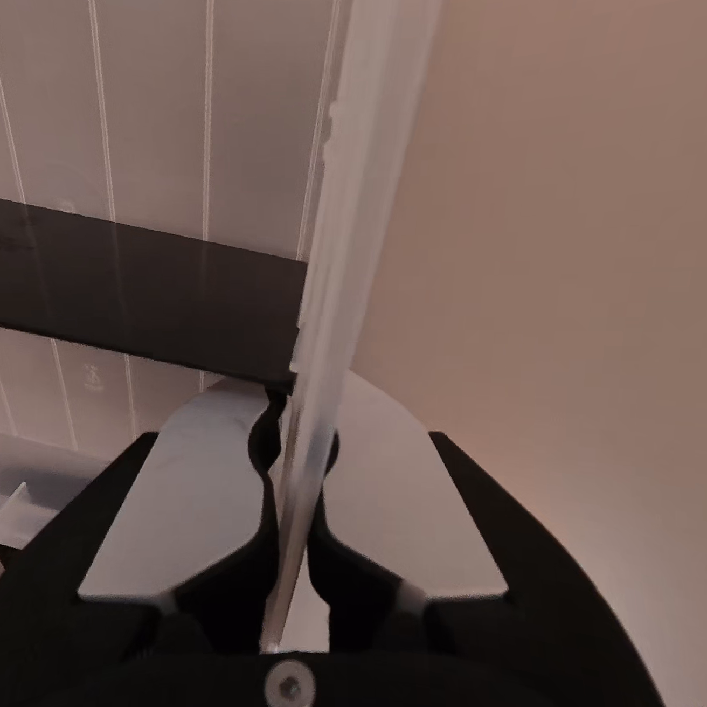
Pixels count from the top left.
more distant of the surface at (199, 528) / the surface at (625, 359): The surface at (625, 359).
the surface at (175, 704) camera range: 4.3 cm.
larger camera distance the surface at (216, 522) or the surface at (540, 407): The surface at (540, 407).
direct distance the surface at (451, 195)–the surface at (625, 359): 8.9 cm.
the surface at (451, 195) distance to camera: 14.8 cm.
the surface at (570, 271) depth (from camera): 15.8 cm.
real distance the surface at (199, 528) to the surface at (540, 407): 15.4 cm.
